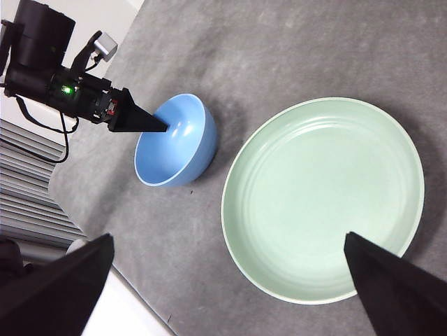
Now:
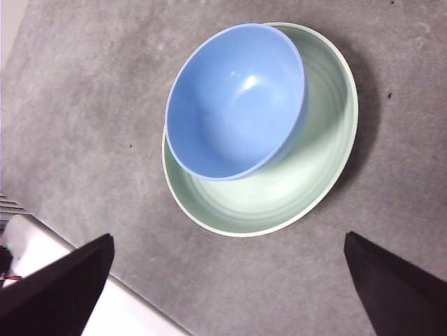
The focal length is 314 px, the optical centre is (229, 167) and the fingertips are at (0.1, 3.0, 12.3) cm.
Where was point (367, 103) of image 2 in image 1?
[434, 186]
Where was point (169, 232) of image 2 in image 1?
[219, 283]
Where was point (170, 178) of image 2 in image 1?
[226, 230]
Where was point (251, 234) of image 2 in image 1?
[303, 301]
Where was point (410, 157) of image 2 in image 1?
out of view
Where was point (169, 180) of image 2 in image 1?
[226, 232]
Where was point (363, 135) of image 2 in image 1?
[428, 219]
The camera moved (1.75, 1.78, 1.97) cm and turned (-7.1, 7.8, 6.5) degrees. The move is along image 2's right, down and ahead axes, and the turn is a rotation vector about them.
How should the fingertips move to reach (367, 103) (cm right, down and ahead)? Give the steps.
In image 1: (434, 186)
Lens distortion: small
Corrected for the turn = (434, 186) rotated by (7.1, -7.8, -6.5) degrees = (377, 128)
Parallax in y = 128 − 103 = 25 px
Pixels from centre = 128 − 167 = -39 px
Depth = (focal length × move down − pixels from centre × move ahead) / parallax = (314 × 1.78 − (-39) × 1.97) / 25 = (558.92 − (-76.83)) / 25 = 635.75 / 25 = 25.4 cm
Right of the camera = (x − centre x) × depth / focal length = (367 − 229) × 25.4 / 314 = 11.2 cm
Down from the camera = (y − centre y) × depth / focal length = (103 − 167) × 25.4 / 314 = -5.2 cm
From the fingertips = (right, down, depth) − fingertips = (11.2, -5.2, 25.4) − (0.1, 3.0, 12.3) = (11.1, -8.2, 13.1) cm
Between the fingers? no
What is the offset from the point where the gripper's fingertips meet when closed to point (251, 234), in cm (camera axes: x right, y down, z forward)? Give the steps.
In image 1: (303, 301)
Lens distortion: small
Corrected for the turn = (303, 301) rotated by (7.1, -7.8, -6.5) degrees = (268, 248)
Parallax in x = 268 − 251 = 17 px
Pixels from centre = 268 − 229 = 39 px
Depth = (focal length × move right − pixels from centre × move ahead) / parallax = (314 × 1.75 − 39 × 1.97) / 17 = (549.5 − 76.83) / 17 = 472.67 / 17 = 27.8 cm
Right of the camera = (x − centre x) × depth / focal length = (251 − 229) × 27.8 / 314 = 1.9 cm
Down from the camera = (y − centre y) × depth / focal length = (234 − 167) × 27.8 / 314 = 5.9 cm
From the fingertips = (right, down, depth) − fingertips = (1.9, 5.9, 27.8) − (0.1, 3.0, 12.3) = (1.8, 2.9, 15.5) cm
Between the fingers? no
